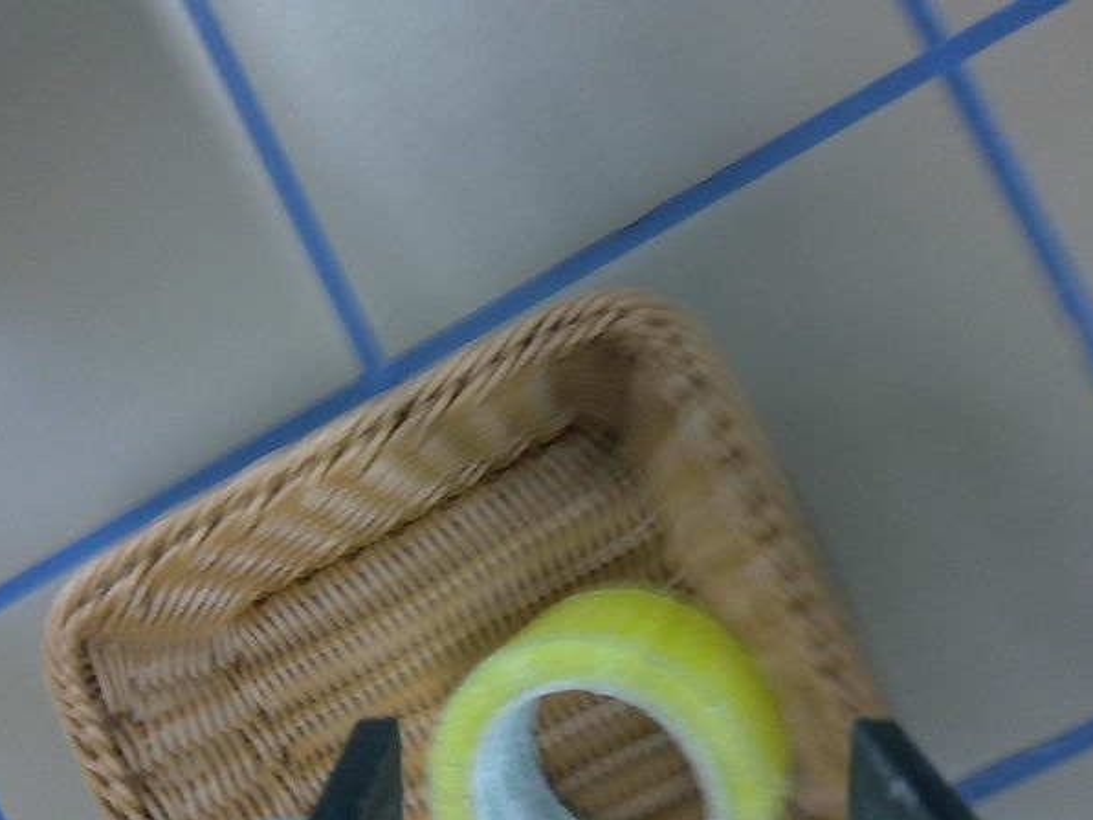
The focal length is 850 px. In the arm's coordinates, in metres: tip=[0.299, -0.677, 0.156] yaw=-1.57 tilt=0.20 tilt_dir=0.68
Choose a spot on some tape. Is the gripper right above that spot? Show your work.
Tape: pixel (633, 646)
Spot straight below the gripper: (640, 651)
Error right in the image ~ -0.002 m
Error up in the image ~ 0.001 m
Image right, in the arm's axes = (cos(yaw), sin(yaw)) = (cos(-1.57), sin(-1.57)) = (0.001, -1.000)
Image up, in the arm's axes = (-sin(yaw), cos(yaw)) = (1.000, 0.001)
Move = error right * image right + error up * image up = -0.002 * (0.001, -1.000) + 0.001 * (1.000, 0.001) = (0.001, 0.002) m
Target = tip + move = (0.299, -0.677) + (0.001, 0.002) = (0.300, -0.675) m
Distance to move = sqrt(0.001**2 + 0.002**2) = 0.002 m
Lined up (within 0.02 m)? 0.002 < 0.02, so yes
